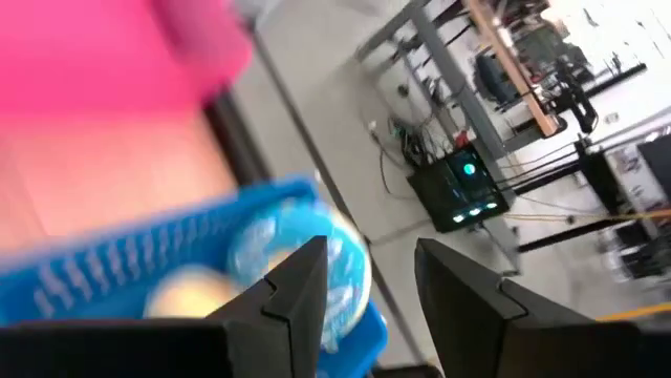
Of the two, point [179, 188] and point [423, 161], which is closest to the camera? point [179, 188]
How far does point [246, 141] lie from the point of view of this shot, in cm? roughly 24.7 centimetres
Estimate the camera's range to point [27, 317]. Report lengths in cm. roughly 12.7 centimetres
Find the distance between point [386, 84] and the camera. Report lengths in cm. roughly 268.8 centimetres
